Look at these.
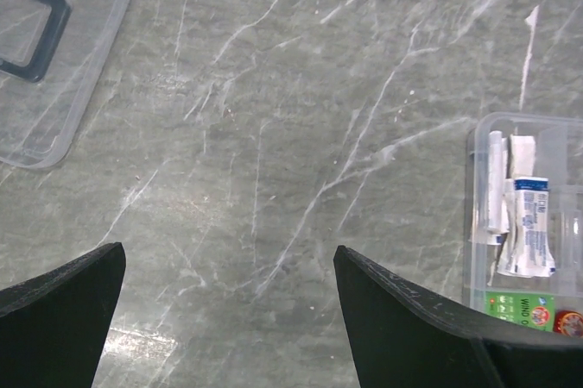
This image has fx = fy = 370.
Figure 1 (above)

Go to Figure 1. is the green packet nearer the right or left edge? Right
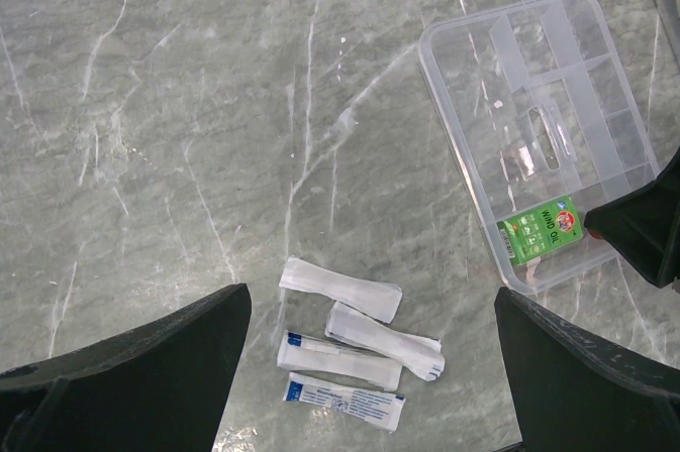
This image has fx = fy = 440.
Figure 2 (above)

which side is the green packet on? Right
